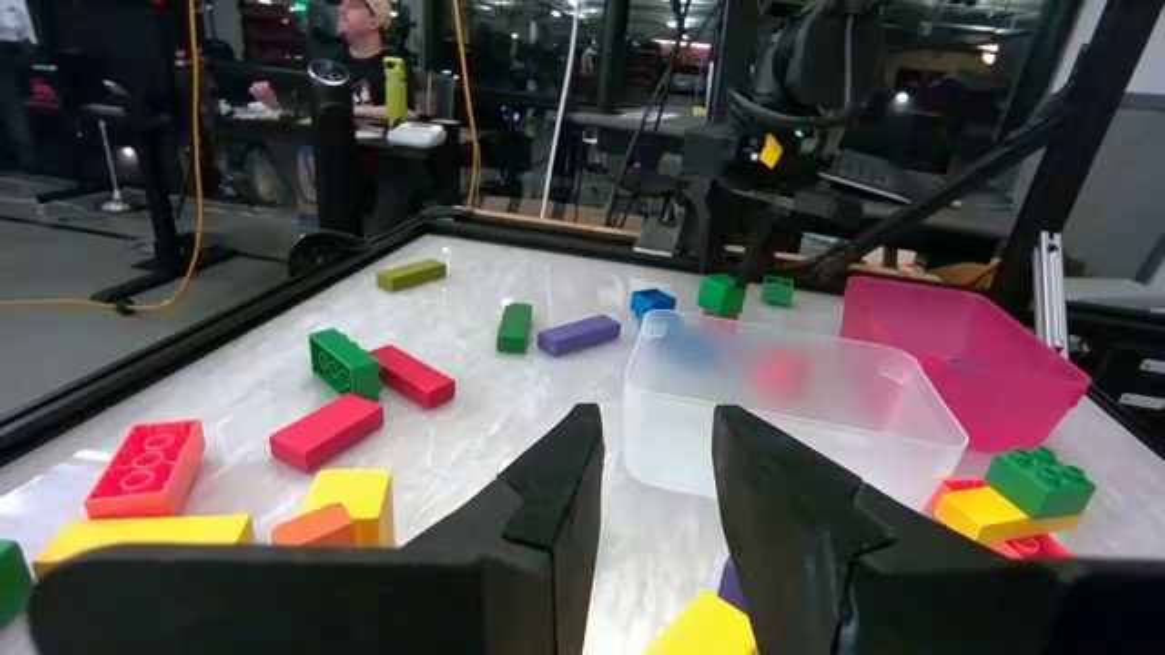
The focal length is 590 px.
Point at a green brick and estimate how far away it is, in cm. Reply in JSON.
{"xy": [406, 275], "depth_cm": 60.4}
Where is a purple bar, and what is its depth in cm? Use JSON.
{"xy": [592, 330], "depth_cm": 52.1}
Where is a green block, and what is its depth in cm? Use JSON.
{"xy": [1045, 484], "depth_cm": 29.5}
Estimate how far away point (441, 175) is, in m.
2.084
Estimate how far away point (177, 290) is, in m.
2.822
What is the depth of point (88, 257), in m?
3.115
